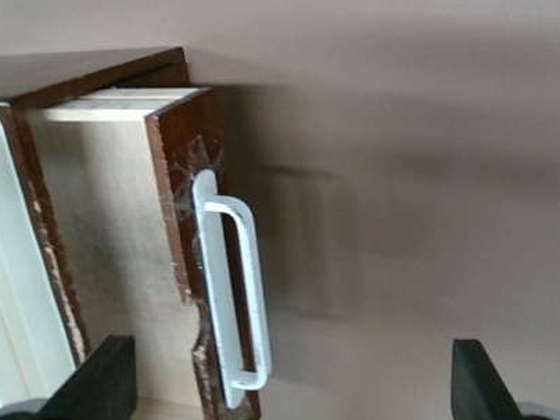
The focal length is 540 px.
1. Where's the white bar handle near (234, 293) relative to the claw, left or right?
left
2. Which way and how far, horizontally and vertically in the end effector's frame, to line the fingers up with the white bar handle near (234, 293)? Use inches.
left: 2.4 and down: 4.1
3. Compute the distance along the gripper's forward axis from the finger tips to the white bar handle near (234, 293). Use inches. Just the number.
9.7
